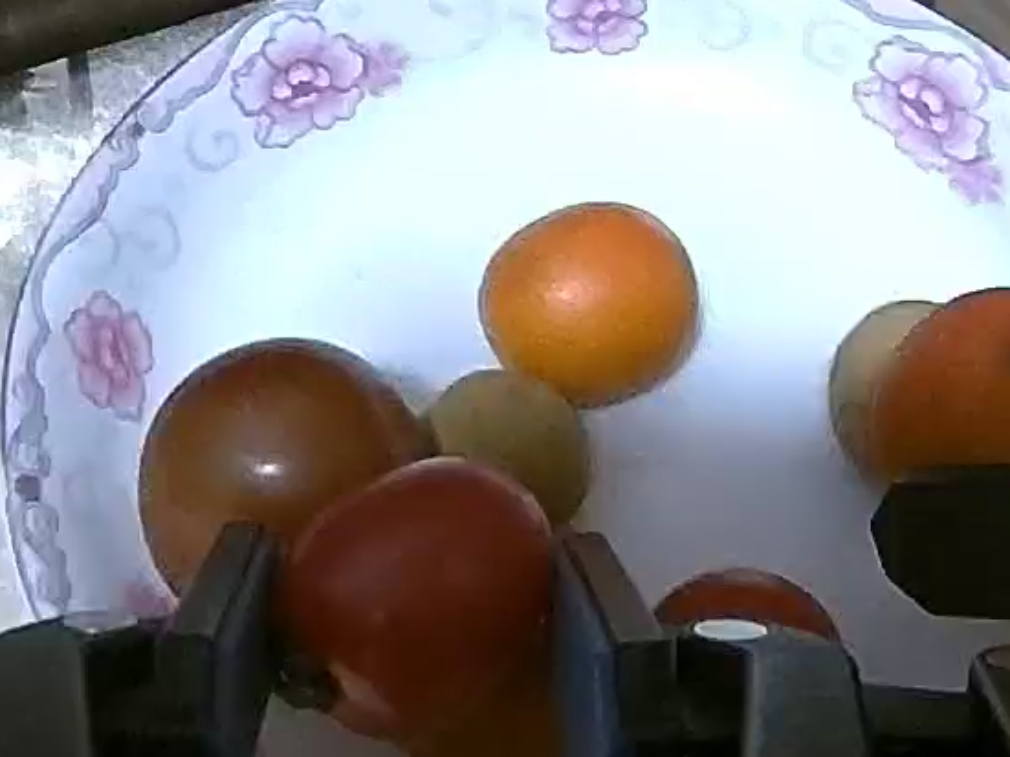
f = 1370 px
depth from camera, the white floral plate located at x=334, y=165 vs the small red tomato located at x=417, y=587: farther
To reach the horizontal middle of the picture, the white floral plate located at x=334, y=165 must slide right.
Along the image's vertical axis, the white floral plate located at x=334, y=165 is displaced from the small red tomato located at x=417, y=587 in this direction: up.
